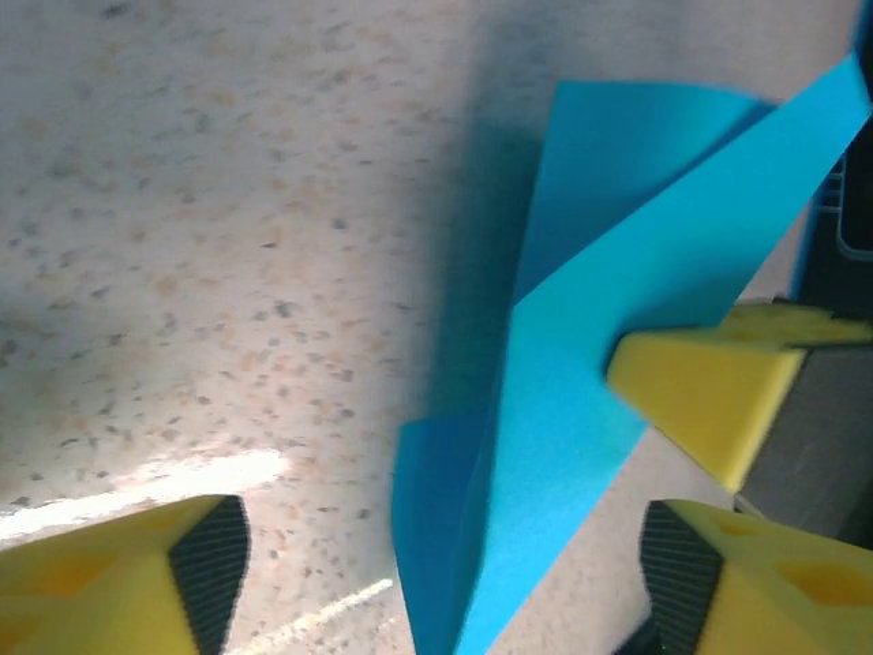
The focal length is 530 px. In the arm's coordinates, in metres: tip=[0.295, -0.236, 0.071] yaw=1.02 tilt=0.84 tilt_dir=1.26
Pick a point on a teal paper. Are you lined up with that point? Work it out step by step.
Teal paper: at (671, 184)
Going straight down, the gripper lands at: (265, 414)
Offset right in the image ≈ 0.074 m
Offset up in the image ≈ 0.056 m
Image right, in the arm's axes = (cos(yaw), sin(yaw)) = (cos(1.02), sin(1.02)) = (0.523, 0.852)
Image up, in the arm's axes = (-sin(yaw), cos(yaw)) = (-0.852, 0.523)
Move = offset right × image right + offset up × image up = 0.074 × (0.523, 0.852) + 0.056 × (-0.852, 0.523) = (-0.009, 0.092) m
New position = tip + move = (0.295, -0.236) + (-0.009, 0.092) = (0.286, -0.144) m
Length of the move = √((-0.009)² + 0.092²) = 0.092 m
Lined up (within 0.02 m)? 0.092 ≥ 0.02, so no
